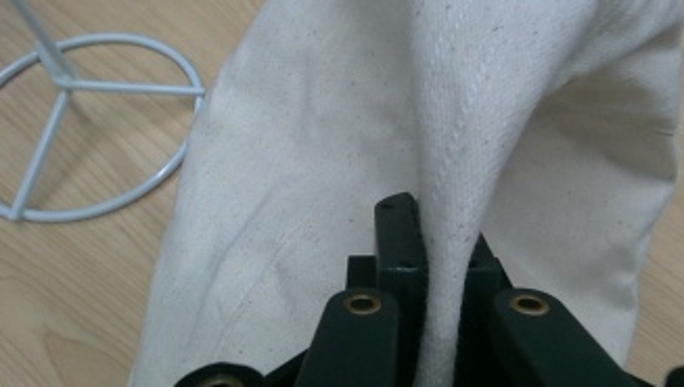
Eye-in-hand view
Input: How far off is the surface at column 126, row 70 from whoever took this picture? Reply in plain English.
Output: It's about 11.8 inches away.
Input: How far off is the surface at column 36, row 197 from whoever took this picture? Reply in plain English.
Output: It's about 10.1 inches away.
Input: How far off is the surface at column 444, row 86 from whoever took this picture? Reply in plain English.
Output: It's about 3.4 inches away.
Input: How far off is the surface at column 26, row 44 from whoever took this picture? Reply in plain English.
Output: It's about 12.4 inches away.
Input: How far off is the surface at column 72, row 36 from whoever took this picture? Reply in plain English.
Output: It's about 12.5 inches away.
Input: How far off is the surface at column 500, row 118 from whoever took this picture? Reply in plain English.
Output: It's about 3.3 inches away.
Input: Give the depth of the surface at column 5, row 1 relative to the camera. Reply in plain English.
Output: I'd estimate 13.2 inches.
